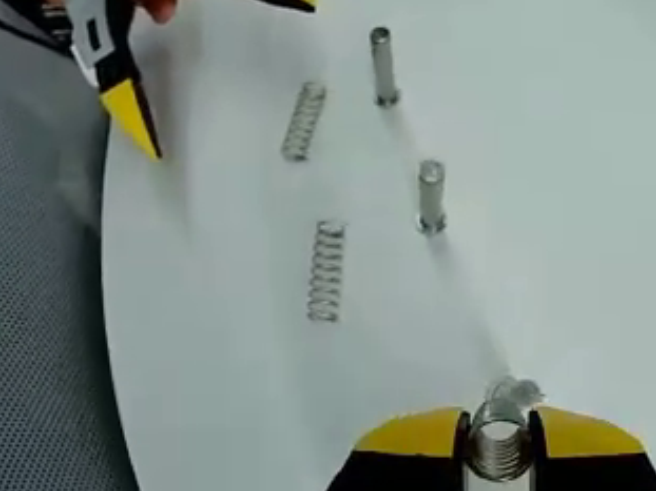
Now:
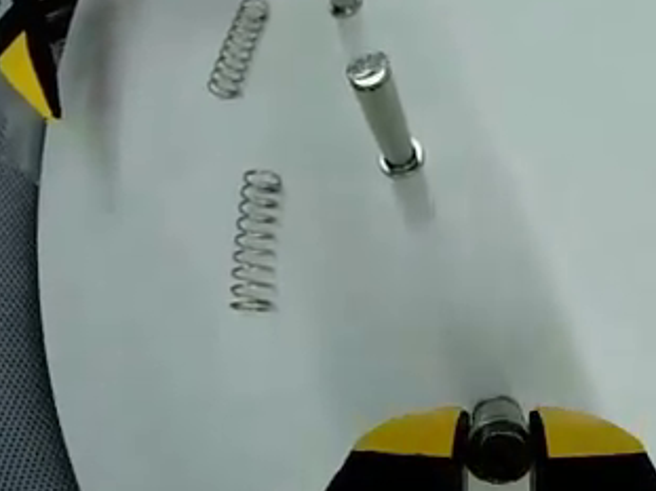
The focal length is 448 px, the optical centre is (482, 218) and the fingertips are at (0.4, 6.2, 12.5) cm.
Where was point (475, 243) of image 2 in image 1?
[489, 290]
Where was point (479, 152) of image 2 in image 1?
[486, 221]
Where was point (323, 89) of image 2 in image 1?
[372, 161]
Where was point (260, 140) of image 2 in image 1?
[323, 197]
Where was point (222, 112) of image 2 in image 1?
[291, 171]
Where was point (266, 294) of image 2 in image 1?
[333, 309]
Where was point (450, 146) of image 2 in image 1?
[465, 214]
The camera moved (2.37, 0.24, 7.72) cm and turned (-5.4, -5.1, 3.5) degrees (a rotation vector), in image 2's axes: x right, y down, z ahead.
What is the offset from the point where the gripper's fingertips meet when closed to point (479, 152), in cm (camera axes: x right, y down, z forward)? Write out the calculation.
Match in image 1: (486, 221)
Lens distortion: small
Corrected for the turn = (486, 221) rotated by (5.4, 5.1, -3.5) degrees = (525, 177)
Disparity in x = 525 − 479 = 46 px
Pixels from centre = 525 − 482 = 43 px
Depth = (focal length × move right − pixels from centre × move ahead) ÷ disparity = (448 × 2.37 − 43 × 7.72) ÷ 46 = (1061.76 − 331.96) ÷ 46 = 729.8 ÷ 46 = 15.9 cm
Right of the camera = (x − centre x) × depth ÷ focal length = (479 − 482) × 15.9 ÷ 448 = -0.1 cm
Down from the camera = (y − centre y) × depth ÷ focal length = (152 − 218) × 15.9 ÷ 448 = -2.3 cm
Offset = (right, down, depth) − fingertips = (-0.1, -2.3, 15.9) − (0.4, 6.2, 12.5) = (-0.5, -8.5, 3.4) cm
Between the fingers? no
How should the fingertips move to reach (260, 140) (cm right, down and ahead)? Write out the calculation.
Match in image 1: (323, 197)
Lens distortion: too large to triangulate
Depth ≈ 16.8 cm
Right of the camera ≈ -9.2 cm
Down from the camera ≈ -3.3 cm
Offset = (right, down, depth) − fingertips = (-9.2, -3.3, 16.8) − (0.4, 6.2, 12.5) = (-9.6, -9.5, 4.3) cm
Between the fingers? no
